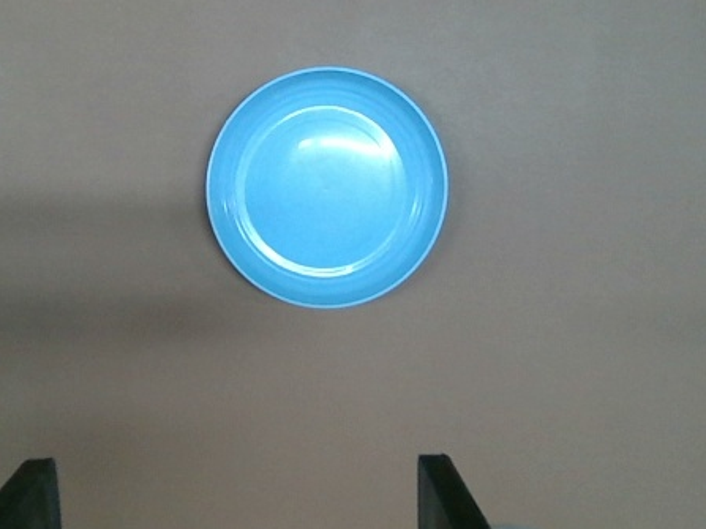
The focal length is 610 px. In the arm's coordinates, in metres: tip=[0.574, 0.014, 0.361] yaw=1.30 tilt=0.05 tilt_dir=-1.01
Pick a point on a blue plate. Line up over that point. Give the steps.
Blue plate: pixel (327, 190)
Going straight down, the gripper lands at: (277, 247)
Offset right in the picture ≈ 0.043 m
Offset up in the picture ≈ 0.048 m
Picture right, in the arm's axes = (cos(yaw), sin(yaw)) = (cos(1.30), sin(1.30)) = (0.267, 0.964)
Picture up, in the arm's axes = (-sin(yaw), cos(yaw)) = (-0.964, 0.267)
Move = offset right × picture right + offset up × picture up = 0.043 × (0.267, 0.964) + 0.048 × (-0.964, 0.267) = (-0.035, 0.054) m
Goal = tip + move = (0.574, 0.014) + (-0.035, 0.054) = (0.539, 0.068) m
Length of the move = √((-0.035)² + 0.054²) = 0.064 m
Lined up to begin with (within 0.02 m)? 0.064 ≥ 0.02, so no
